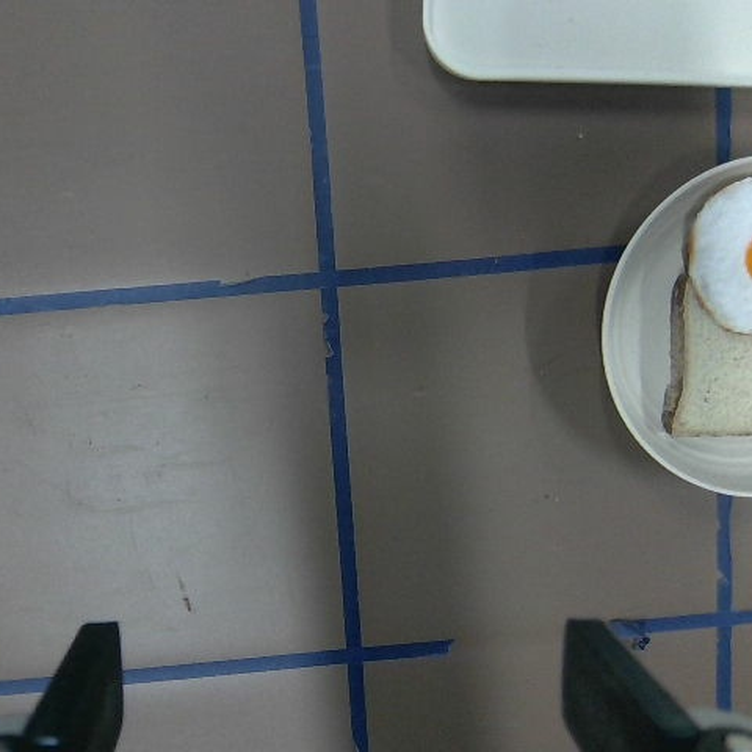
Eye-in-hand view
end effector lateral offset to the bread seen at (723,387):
right 248 mm
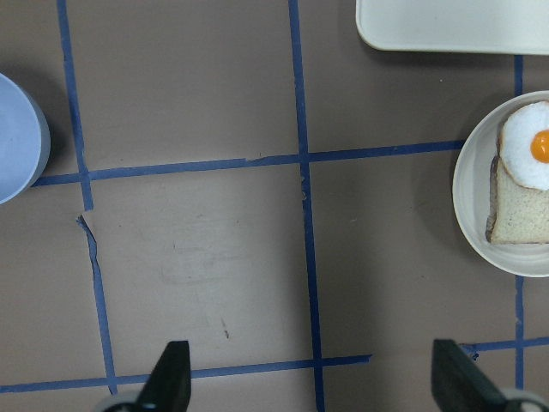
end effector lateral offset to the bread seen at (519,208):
right 249 mm
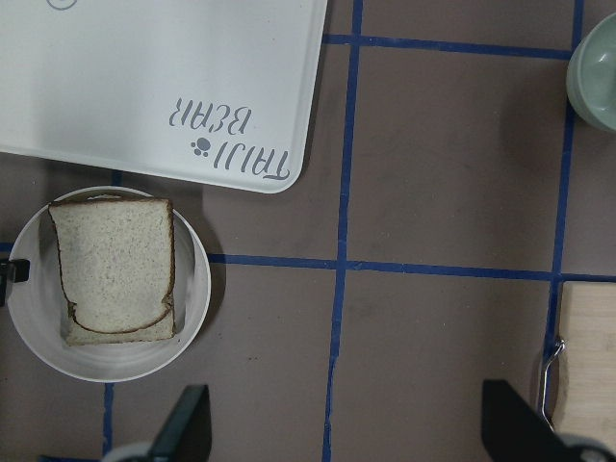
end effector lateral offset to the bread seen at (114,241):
left 201 mm
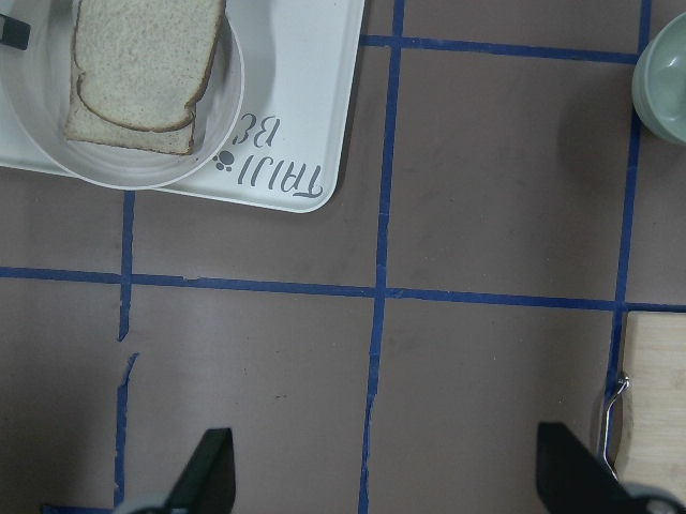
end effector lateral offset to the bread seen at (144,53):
left 181 mm
